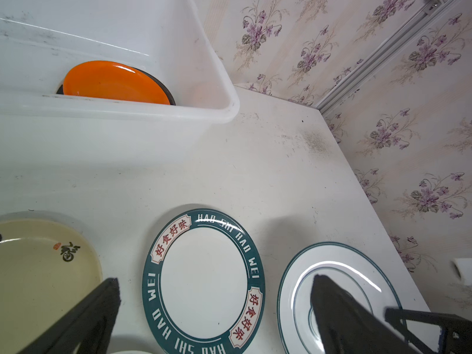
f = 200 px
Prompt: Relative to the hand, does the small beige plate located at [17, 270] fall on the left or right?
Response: Left.

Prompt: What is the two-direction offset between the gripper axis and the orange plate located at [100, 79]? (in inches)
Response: Left: 7 inches, then up: 3 inches.

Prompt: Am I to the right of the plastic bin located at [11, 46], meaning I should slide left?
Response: Yes.

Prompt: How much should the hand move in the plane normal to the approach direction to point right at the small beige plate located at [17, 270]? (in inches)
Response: Left: 8 inches, then down: 3 inches.

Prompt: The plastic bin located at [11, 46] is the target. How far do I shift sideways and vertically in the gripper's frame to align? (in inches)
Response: Left: 12 inches, then up: 5 inches.

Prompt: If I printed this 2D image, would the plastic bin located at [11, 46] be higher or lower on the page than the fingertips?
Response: Higher.

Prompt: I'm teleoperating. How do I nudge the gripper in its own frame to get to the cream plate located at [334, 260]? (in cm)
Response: Right: 18 centimetres, then down: 16 centimetres, then forward: 15 centimetres.

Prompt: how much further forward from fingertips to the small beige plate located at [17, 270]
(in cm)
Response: ~7 centimetres.

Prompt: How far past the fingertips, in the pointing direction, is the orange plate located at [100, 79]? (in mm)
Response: ~284 millimetres.

